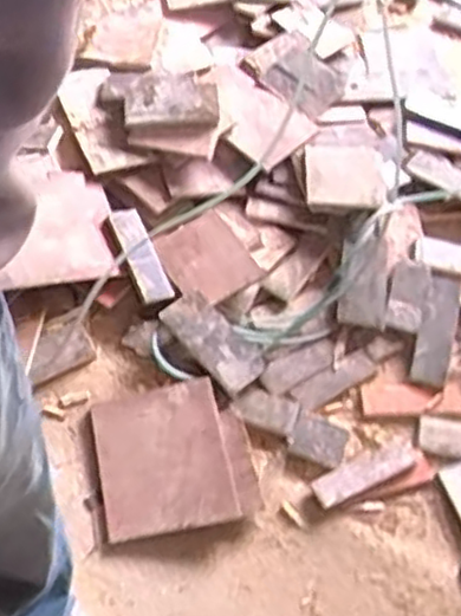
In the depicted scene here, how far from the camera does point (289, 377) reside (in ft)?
4.694

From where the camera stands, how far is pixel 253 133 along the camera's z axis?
1.597m

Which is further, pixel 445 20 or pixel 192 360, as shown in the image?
pixel 445 20

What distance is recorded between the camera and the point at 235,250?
152.1 centimetres

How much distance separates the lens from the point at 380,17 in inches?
66.67

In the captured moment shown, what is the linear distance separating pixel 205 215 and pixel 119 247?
191 millimetres

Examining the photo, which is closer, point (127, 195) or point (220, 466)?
point (220, 466)

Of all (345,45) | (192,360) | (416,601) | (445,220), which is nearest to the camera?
(416,601)

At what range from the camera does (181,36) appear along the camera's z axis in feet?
5.693

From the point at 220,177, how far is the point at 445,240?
0.438 metres

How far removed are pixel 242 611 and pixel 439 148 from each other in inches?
37.74

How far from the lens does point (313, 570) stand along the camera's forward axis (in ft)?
4.260

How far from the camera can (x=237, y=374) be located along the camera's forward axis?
1.408 metres

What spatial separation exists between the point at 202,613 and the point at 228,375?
1.252ft

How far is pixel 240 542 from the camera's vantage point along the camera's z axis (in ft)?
4.297

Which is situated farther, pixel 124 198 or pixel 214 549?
pixel 124 198

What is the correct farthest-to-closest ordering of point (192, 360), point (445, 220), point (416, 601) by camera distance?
point (445, 220) > point (192, 360) > point (416, 601)

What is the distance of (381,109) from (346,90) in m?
0.115

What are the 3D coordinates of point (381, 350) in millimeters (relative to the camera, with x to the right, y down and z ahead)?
(263, 73, 1467)

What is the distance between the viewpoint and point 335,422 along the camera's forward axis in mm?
1407

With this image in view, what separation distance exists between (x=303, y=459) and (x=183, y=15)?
1.007 m

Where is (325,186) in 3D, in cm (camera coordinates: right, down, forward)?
(18.3, -23.9, 158.6)

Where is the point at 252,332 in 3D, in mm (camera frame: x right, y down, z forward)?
(37, 43, 1468)
